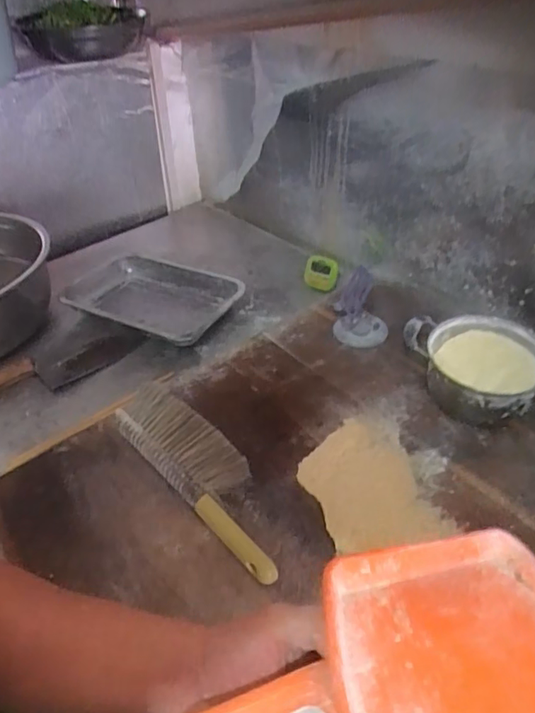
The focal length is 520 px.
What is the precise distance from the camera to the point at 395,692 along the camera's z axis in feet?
0.849

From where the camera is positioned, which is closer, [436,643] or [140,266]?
[436,643]

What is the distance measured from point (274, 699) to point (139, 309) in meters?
0.829

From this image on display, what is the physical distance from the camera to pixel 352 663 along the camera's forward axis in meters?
0.260

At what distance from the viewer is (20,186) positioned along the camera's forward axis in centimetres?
108.3

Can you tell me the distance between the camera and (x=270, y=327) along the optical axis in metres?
0.892

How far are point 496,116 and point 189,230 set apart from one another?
716 millimetres

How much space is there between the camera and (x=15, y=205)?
3.550 feet

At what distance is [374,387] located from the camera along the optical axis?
75.5cm

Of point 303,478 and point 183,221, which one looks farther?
point 183,221

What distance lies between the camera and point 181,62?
3.953ft

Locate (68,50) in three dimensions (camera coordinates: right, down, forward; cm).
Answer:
(-39.9, -61.3, 103.7)

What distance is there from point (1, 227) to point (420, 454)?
879mm

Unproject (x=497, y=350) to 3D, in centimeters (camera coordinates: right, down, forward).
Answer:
(31.6, -0.8, 71.0)

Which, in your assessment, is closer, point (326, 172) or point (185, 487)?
point (185, 487)

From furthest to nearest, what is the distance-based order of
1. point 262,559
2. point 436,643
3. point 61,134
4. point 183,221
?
point 183,221 > point 61,134 > point 262,559 > point 436,643

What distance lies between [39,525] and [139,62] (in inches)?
38.12

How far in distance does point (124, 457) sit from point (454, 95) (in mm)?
675

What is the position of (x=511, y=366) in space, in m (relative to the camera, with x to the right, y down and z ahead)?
(0.330, 0.014, 0.701)

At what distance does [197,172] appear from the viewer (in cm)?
128.1

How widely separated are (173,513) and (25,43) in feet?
3.172

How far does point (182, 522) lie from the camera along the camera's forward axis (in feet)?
1.943

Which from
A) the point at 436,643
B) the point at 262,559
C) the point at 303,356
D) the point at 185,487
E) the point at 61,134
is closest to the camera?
the point at 436,643
